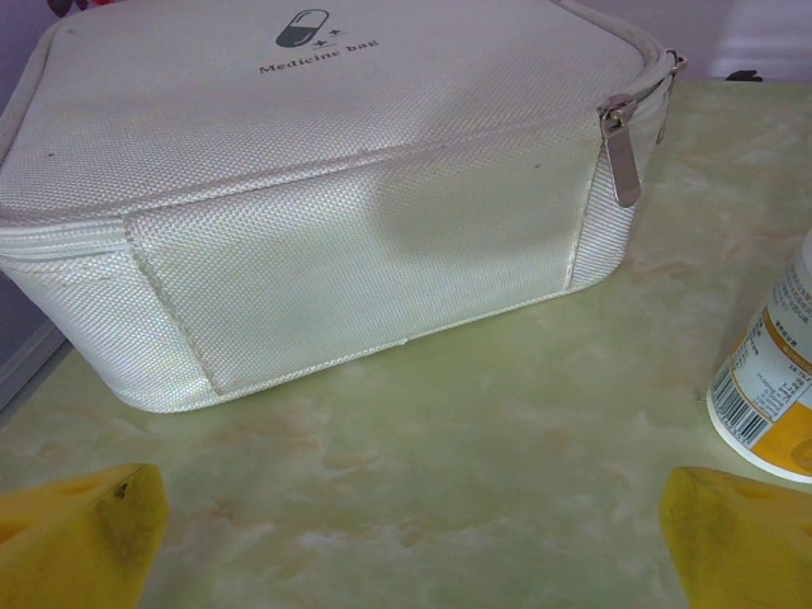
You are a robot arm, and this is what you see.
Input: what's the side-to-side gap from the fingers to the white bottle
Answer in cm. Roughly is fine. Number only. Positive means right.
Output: +11
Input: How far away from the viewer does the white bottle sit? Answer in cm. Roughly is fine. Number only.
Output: 16
